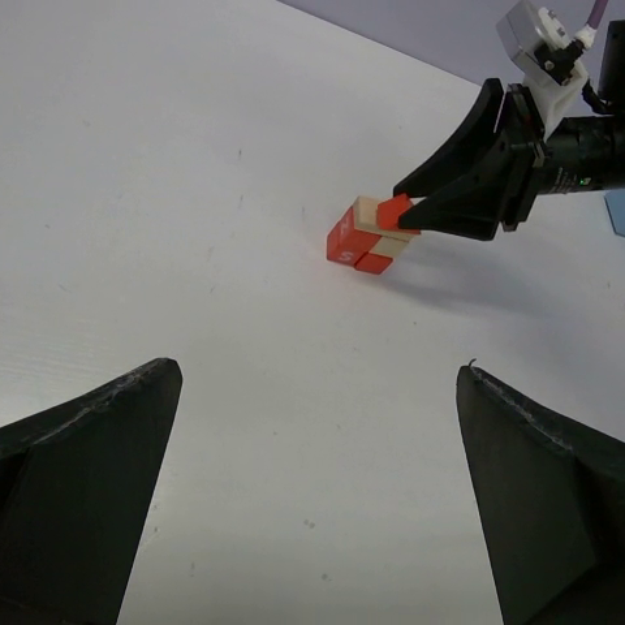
Depth-wise, along the approach, the red block at (349, 244) lies in front of the fingers by 28cm.
The side of the gripper that the red block at (349, 244) is on is the right.
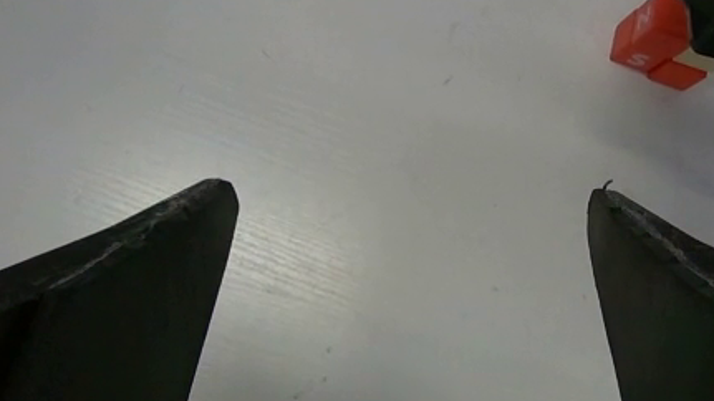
Depth-wise, along the approach, the red-orange block at (653, 33) lies in front of the fingers by 23cm.
The side of the gripper that the red-orange block at (653, 33) is on is the right.
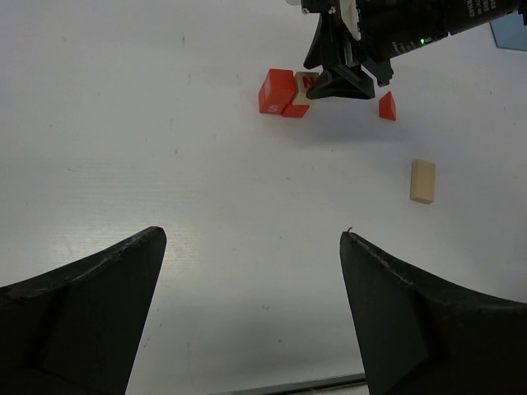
Depth-wise, along the approach, the tan wooden block at (423, 169) lies in front of the fingers by 25cm.
The side of the gripper that the red block at (291, 111) is on is the right.
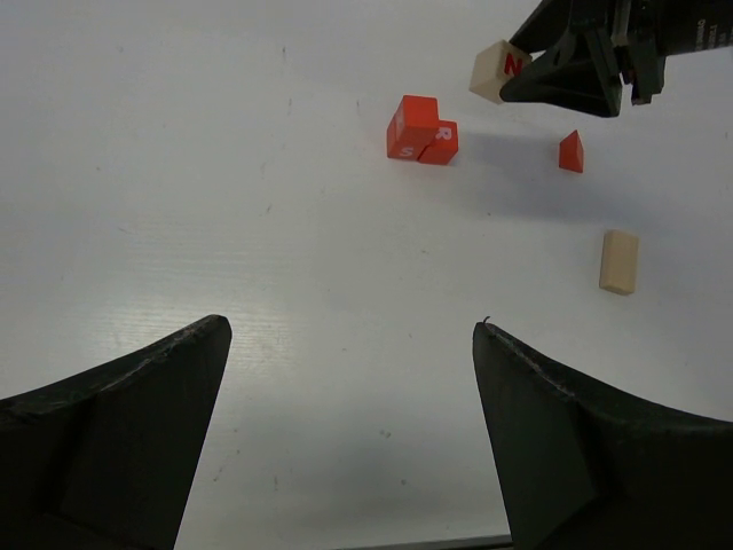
Depth-wise, along the approach, the red block at (443, 148) lies in front of the fingers by 26cm.
The side of the gripper that the red block at (443, 148) is on is the right.
